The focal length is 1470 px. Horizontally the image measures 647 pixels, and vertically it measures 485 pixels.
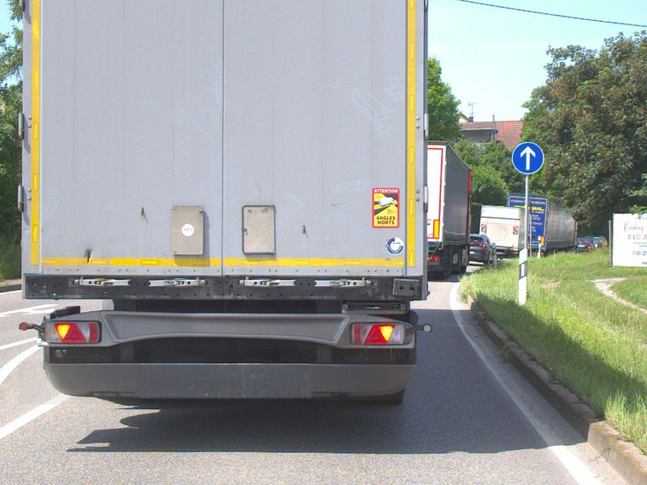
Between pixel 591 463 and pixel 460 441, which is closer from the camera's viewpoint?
pixel 591 463

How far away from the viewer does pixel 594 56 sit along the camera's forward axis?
6063 cm

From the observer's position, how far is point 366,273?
9164 millimetres

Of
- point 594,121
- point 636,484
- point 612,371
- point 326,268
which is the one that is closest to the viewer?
point 636,484

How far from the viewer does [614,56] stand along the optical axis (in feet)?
180

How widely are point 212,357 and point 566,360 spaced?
16.4ft

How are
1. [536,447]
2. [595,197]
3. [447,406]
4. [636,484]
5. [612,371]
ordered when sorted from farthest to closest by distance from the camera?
[595,197], [612,371], [447,406], [536,447], [636,484]

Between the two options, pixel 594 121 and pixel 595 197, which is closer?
pixel 594 121

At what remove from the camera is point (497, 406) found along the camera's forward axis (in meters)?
12.0

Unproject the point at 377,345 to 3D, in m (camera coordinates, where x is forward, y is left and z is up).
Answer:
(9.25, -0.34, -0.64)

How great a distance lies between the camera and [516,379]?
14228mm

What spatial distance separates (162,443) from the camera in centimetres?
983

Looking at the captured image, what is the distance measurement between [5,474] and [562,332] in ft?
31.8

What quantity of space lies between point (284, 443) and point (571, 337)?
7.38 meters

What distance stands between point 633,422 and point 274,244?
2.58 metres

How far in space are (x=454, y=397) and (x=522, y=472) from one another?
3.85m

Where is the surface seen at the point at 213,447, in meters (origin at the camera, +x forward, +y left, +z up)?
(9.69, 0.72, -1.34)

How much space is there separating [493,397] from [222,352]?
3.29m

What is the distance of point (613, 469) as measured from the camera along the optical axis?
8967mm

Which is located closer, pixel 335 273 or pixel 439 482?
pixel 439 482

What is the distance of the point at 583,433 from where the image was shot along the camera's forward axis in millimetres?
10429

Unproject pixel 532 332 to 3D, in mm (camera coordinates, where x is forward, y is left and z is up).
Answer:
(17865, -2536, -1086)

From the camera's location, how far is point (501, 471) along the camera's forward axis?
8.88 meters
